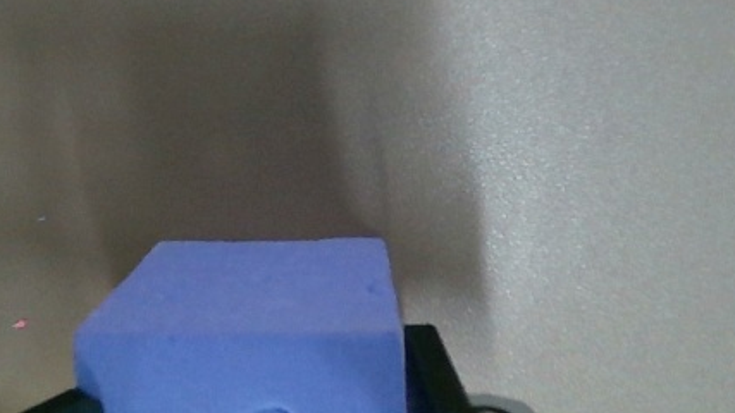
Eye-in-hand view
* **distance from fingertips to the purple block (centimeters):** 4
